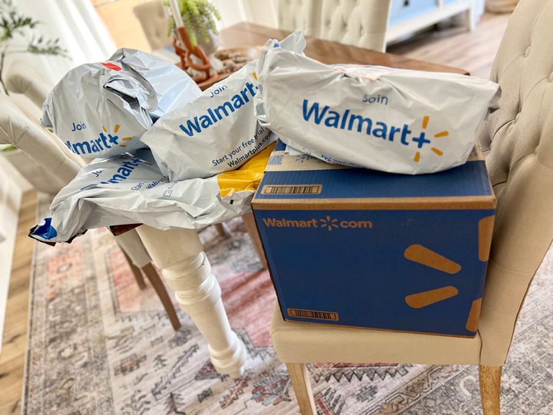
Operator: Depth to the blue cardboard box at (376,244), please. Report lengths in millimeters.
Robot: 1068 millimeters.
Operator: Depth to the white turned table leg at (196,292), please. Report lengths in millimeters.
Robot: 1513 millimeters.
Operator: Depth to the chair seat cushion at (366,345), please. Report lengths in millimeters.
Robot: 1242 millimeters.
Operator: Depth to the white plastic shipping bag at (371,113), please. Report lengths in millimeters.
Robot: 1042 millimeters.
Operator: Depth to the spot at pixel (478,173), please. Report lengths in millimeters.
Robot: 1021 millimeters.
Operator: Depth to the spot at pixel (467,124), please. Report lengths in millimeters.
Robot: 1000 millimeters.
